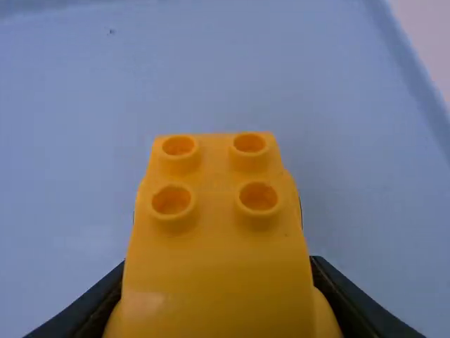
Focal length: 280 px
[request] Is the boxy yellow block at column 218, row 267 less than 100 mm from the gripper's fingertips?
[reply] Yes.
